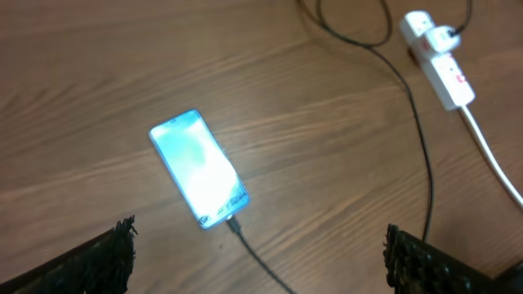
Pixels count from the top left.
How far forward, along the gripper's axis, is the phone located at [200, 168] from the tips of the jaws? Around 24.4 centimetres to go.
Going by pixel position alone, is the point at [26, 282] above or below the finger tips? In the camera image, the point at [26, 282] is below the finger tips.
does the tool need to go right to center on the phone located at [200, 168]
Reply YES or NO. NO
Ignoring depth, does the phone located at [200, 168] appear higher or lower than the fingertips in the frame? The phone located at [200, 168] is higher in the frame.
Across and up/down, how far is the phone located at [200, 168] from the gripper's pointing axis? Move 8.4 centimetres left and 11.4 centimetres down.
